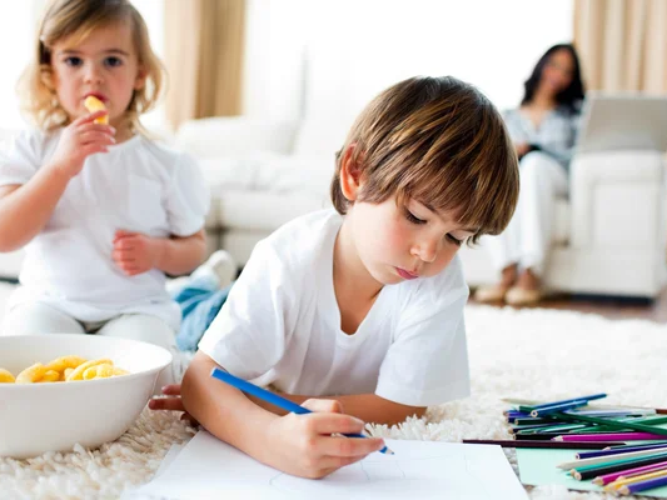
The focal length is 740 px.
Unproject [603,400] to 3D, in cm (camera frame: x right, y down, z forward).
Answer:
(41, 23, 111)

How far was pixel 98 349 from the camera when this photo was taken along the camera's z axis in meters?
0.91

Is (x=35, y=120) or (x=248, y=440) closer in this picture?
(x=248, y=440)

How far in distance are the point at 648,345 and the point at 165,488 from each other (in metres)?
1.23

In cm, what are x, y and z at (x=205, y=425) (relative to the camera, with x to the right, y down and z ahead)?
(-14, 19, 81)

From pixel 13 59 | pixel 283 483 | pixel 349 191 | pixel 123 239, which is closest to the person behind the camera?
pixel 283 483

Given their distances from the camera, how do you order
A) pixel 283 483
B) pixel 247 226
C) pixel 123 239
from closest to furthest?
1. pixel 283 483
2. pixel 123 239
3. pixel 247 226

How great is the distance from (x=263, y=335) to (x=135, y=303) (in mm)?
404

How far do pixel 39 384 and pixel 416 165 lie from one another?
431 mm

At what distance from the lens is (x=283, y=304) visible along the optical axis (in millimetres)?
888

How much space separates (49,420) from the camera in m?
0.73

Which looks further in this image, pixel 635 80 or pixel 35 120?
pixel 635 80

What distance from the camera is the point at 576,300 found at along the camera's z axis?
2594mm

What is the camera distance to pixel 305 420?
2.26 ft

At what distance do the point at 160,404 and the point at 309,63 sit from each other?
3.93 m

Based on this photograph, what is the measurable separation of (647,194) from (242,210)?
1391 millimetres

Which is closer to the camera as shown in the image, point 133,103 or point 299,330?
point 299,330

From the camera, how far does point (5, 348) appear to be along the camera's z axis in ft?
2.91

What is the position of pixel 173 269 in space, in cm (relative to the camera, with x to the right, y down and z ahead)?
(-27, 3, 125)

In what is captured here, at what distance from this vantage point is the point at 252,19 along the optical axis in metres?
4.62

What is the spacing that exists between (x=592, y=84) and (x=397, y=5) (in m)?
1.20

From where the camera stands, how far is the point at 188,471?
706mm

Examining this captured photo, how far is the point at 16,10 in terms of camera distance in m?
3.68
